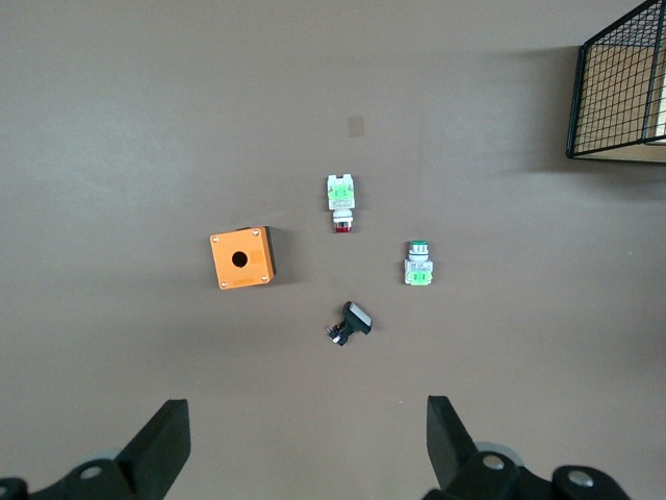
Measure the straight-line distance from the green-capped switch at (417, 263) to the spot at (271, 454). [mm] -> 396
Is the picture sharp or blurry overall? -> Sharp
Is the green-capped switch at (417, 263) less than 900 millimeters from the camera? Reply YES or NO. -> YES
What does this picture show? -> An orange box with a round hole, two pale switch-like parts and a small black part lie on a plain grey surface, with a black wire basket in a corner and dark gripper fingers at the bottom edge.
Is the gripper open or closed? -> The gripper is open.
